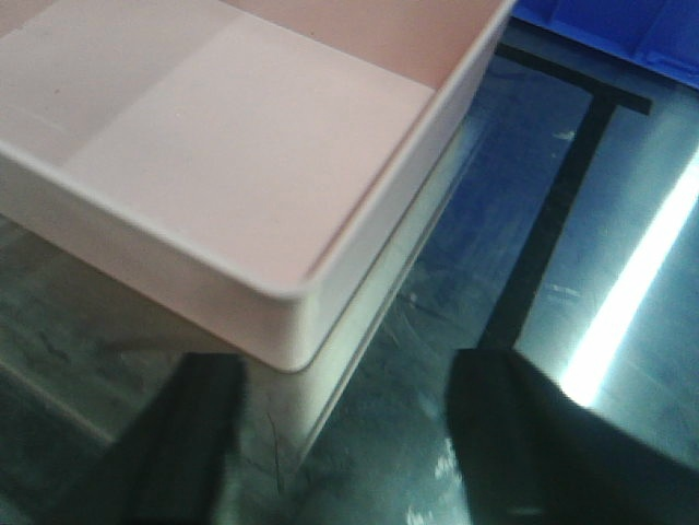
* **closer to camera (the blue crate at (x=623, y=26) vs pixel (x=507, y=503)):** pixel (x=507, y=503)
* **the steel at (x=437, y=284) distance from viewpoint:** 29.7 cm
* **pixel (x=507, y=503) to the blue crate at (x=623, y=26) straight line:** 40.8 cm
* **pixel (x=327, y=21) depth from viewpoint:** 38.4 cm
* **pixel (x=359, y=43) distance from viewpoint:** 38.1 cm
